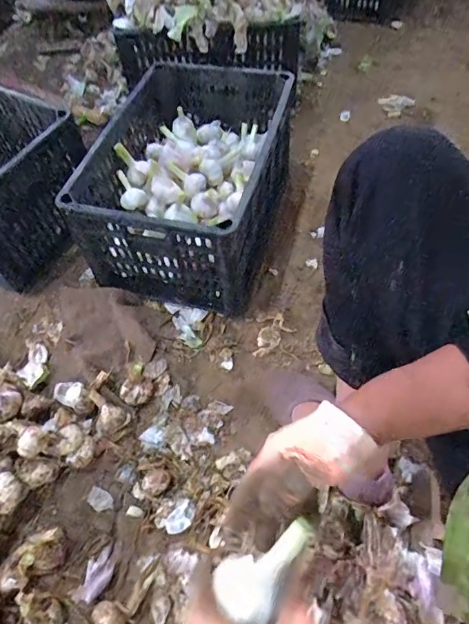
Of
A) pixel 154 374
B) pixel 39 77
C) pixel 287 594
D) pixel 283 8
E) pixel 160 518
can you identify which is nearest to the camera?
pixel 287 594

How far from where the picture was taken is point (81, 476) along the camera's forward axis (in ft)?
2.135

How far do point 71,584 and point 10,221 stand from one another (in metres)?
0.622

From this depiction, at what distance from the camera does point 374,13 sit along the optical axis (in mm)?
1444

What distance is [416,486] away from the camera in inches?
23.61

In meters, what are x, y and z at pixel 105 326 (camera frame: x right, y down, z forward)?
(-0.236, 0.027, 0.779)

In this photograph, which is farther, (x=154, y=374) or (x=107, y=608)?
(x=154, y=374)

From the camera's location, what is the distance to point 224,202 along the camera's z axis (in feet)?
2.683

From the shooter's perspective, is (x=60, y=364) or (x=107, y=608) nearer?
(x=107, y=608)

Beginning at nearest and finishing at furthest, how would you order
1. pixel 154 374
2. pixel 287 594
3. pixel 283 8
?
pixel 287 594 → pixel 154 374 → pixel 283 8

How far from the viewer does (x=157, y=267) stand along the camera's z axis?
2.509ft

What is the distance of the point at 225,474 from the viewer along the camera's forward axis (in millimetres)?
655

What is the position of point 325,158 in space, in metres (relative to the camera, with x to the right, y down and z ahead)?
(0.221, -0.376, 1.042)

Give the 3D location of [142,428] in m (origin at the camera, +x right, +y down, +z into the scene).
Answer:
(-0.150, 0.191, 0.697)

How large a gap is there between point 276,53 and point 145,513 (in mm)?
1029

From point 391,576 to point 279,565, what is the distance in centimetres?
29.8

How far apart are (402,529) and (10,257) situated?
810 mm

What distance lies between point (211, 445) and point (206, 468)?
3.5 centimetres

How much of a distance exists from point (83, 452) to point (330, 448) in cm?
44.2

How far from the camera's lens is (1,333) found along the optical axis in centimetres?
83.1

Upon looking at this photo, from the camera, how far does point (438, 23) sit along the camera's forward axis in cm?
131.2

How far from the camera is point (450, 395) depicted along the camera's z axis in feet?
1.094

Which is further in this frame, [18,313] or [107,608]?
[18,313]
